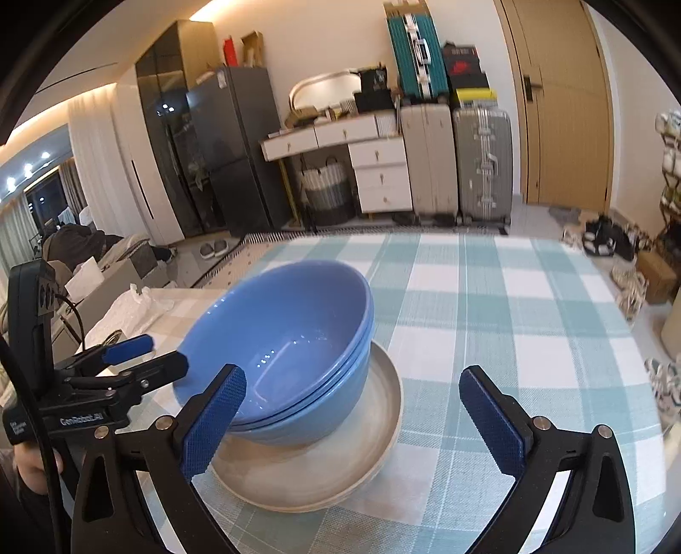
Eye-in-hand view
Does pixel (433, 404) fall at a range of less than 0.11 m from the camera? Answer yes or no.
no
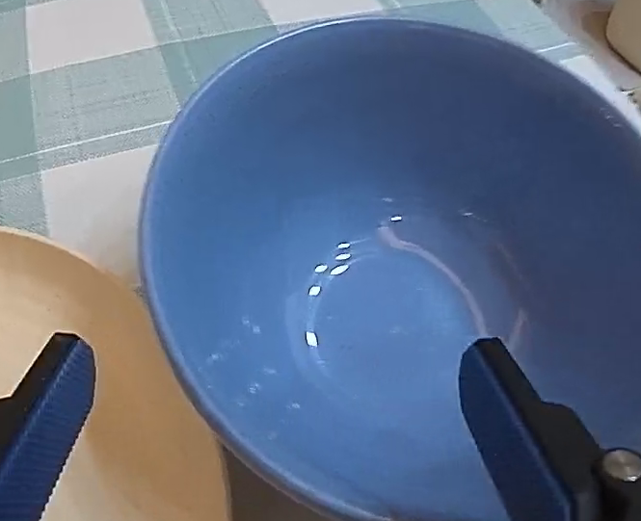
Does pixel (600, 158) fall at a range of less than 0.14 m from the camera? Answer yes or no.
no
